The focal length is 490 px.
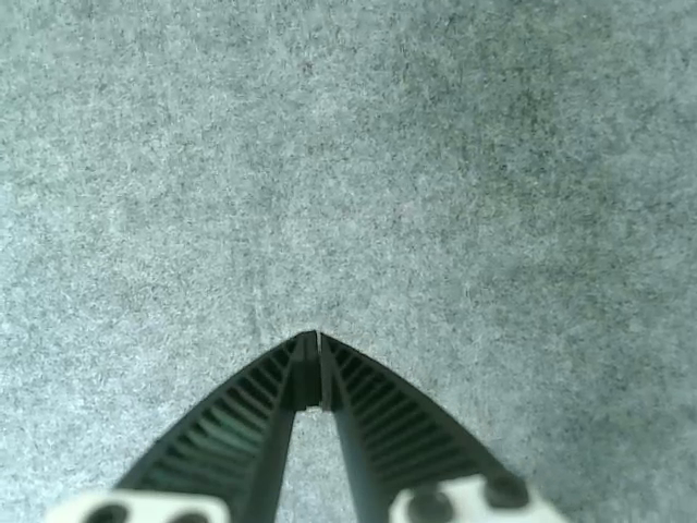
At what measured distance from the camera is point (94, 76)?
0.802 feet

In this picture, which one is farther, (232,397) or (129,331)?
(129,331)

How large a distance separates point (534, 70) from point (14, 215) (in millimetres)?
270

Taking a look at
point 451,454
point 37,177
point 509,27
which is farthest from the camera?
point 37,177

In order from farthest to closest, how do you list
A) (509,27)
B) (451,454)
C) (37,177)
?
(37,177) → (509,27) → (451,454)

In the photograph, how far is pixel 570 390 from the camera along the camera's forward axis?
0.819 feet

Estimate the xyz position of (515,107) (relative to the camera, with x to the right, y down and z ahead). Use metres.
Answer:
(0.079, -0.072, 0.231)

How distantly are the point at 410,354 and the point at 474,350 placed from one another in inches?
1.28

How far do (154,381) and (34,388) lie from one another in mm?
69

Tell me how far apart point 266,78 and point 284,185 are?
2.02 inches

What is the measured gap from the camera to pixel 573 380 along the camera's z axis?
24.9 cm

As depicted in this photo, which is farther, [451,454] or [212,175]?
[212,175]

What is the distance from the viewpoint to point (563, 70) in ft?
0.745

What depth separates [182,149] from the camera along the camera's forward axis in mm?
246

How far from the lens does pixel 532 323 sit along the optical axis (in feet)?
0.807

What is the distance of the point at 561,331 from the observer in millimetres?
245

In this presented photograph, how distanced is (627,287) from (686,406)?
7.0cm

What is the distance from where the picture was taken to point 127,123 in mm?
246

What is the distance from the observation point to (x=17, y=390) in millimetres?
273

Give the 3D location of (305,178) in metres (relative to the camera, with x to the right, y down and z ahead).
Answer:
(-0.021, -0.042, 0.243)

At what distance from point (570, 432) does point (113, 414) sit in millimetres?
243

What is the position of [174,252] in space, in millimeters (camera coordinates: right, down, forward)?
(-89, -5, 254)
